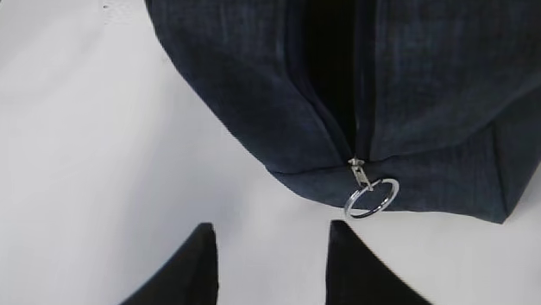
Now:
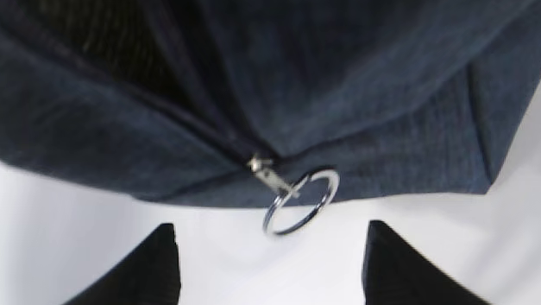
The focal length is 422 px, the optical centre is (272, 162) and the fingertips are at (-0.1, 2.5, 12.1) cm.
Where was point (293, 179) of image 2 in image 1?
[371, 179]
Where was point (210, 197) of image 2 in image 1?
[315, 181]
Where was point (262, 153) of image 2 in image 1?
[360, 155]
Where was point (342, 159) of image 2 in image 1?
[405, 172]
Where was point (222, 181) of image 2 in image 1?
[328, 170]
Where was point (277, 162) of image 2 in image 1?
[366, 164]
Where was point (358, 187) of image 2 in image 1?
[411, 198]
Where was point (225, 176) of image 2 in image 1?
[331, 167]
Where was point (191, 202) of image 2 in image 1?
[302, 182]
